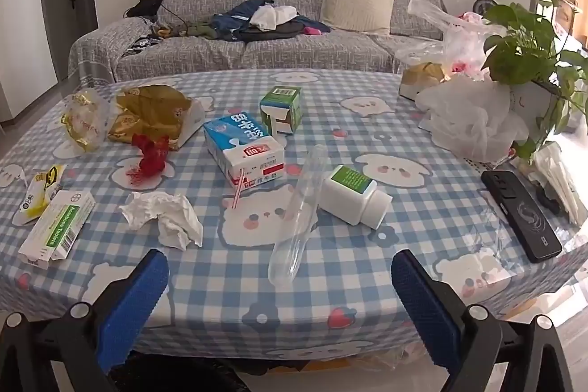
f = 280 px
Before I do anything, I need to know how wide the white bottle is. Answer in cm.
7 cm
Find the distance between the tissue at (180, 225) and the camera. Answer in cm.
25 cm
which one is more distant the small green carton or the white bottle
the small green carton
What's the camera depth reading for the black phone in cm?
30 cm
